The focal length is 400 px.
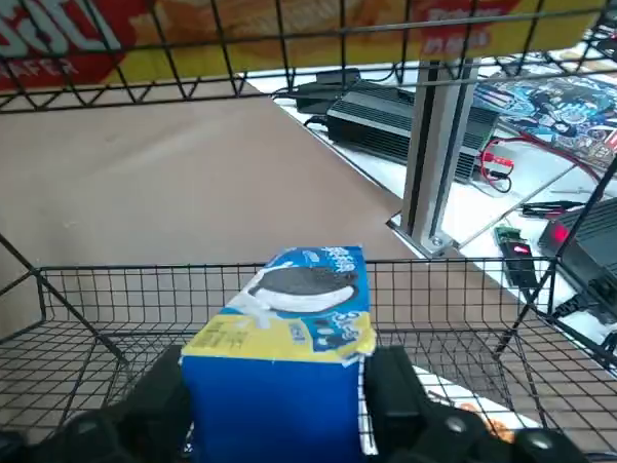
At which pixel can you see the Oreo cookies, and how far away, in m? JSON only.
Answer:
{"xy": [273, 420], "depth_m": 0.116}

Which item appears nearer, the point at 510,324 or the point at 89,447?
the point at 89,447

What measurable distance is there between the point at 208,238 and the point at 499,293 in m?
0.38

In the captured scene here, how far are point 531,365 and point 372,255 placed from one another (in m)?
0.21

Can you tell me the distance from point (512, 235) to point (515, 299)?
3.47 inches

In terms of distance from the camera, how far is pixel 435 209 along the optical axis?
47.2 cm

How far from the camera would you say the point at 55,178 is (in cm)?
67.5

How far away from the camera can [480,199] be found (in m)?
0.56

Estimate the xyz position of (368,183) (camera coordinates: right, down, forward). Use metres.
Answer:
(0.090, -0.073, 0.599)

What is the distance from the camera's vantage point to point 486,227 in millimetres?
525

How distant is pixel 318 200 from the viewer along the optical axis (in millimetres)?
582

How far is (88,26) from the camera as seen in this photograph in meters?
0.09

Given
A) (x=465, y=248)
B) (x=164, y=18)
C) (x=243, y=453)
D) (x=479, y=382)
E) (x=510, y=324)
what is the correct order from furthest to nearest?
1. (x=465, y=248)
2. (x=510, y=324)
3. (x=479, y=382)
4. (x=243, y=453)
5. (x=164, y=18)

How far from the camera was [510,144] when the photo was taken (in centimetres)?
63.0

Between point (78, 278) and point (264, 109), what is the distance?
0.44m

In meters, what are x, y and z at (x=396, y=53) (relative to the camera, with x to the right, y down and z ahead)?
(0.021, -0.042, 0.094)

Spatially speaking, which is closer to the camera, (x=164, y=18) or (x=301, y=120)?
(x=164, y=18)

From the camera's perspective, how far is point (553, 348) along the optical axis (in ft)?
1.34
